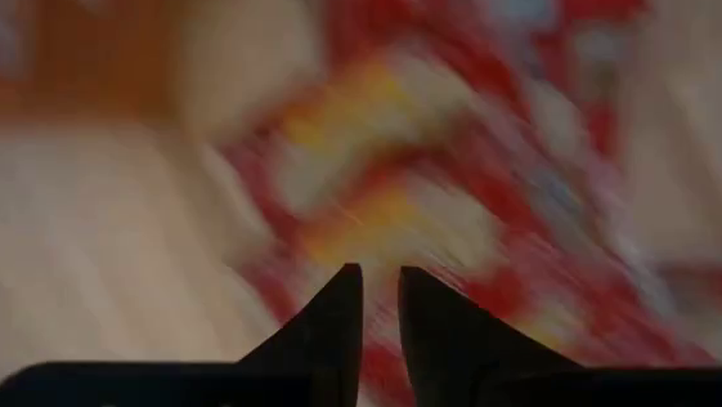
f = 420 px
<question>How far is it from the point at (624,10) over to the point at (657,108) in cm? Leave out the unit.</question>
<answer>5.3</answer>
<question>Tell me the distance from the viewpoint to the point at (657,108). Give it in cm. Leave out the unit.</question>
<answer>22.2</answer>
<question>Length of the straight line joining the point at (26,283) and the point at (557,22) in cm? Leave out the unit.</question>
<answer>38.5</answer>
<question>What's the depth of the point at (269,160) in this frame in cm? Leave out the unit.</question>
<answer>23.0</answer>
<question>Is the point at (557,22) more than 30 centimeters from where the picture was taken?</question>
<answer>No.</answer>
